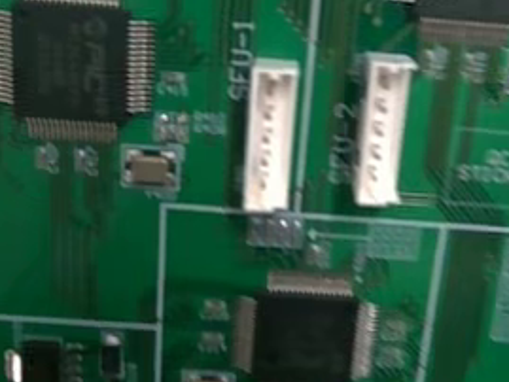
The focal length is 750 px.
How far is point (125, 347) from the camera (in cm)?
7.3
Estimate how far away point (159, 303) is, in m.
0.071
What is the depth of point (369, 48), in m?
0.064
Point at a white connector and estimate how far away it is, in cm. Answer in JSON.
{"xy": [386, 89], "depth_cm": 6.3}
